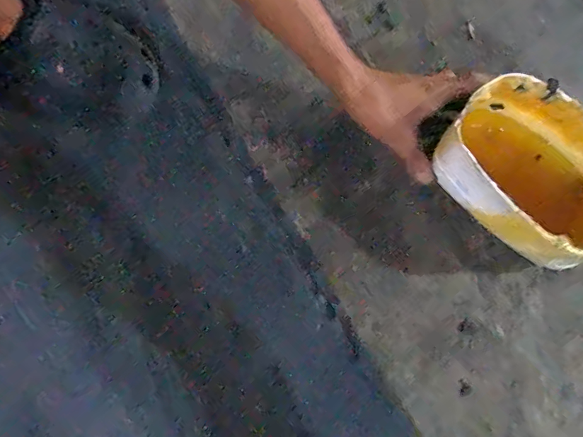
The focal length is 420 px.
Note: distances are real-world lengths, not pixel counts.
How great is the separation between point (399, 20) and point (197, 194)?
35.2 cm

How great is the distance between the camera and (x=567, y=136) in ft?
1.362

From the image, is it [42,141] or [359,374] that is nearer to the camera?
[42,141]

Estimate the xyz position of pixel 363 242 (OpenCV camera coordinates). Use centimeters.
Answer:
(8.1, 2.7, 46.8)

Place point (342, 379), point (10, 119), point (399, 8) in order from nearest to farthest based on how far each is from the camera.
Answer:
point (10, 119) < point (342, 379) < point (399, 8)

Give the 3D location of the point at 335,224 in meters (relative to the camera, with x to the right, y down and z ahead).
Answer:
(0.050, 0.007, 0.472)

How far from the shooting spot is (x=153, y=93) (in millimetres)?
432

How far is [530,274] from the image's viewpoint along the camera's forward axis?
0.442 meters

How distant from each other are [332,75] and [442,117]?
0.395ft

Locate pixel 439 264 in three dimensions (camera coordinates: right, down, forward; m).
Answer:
(0.164, 0.051, 0.458)

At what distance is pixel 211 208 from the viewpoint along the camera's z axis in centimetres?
46.0

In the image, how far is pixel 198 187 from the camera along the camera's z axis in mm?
456

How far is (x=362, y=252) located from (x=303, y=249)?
6.6 centimetres

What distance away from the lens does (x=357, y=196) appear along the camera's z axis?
467 mm

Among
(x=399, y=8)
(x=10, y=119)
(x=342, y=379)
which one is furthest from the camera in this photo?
(x=399, y=8)

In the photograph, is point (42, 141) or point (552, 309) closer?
point (42, 141)

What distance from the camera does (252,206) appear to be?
0.470 meters

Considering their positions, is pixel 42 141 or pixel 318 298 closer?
pixel 42 141

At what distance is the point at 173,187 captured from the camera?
0.447 m

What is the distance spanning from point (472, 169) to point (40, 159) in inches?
15.54

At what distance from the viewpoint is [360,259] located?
0.467m

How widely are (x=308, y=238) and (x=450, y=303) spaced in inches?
6.71

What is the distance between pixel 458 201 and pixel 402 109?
11.8 cm
